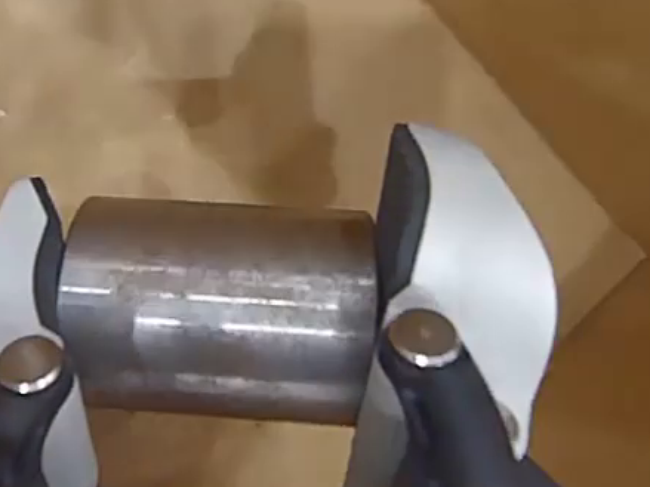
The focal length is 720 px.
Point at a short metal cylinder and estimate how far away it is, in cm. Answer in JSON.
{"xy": [240, 311], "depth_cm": 10.8}
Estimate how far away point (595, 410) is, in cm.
21.1
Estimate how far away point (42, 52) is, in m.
0.191
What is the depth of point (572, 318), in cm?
23.8
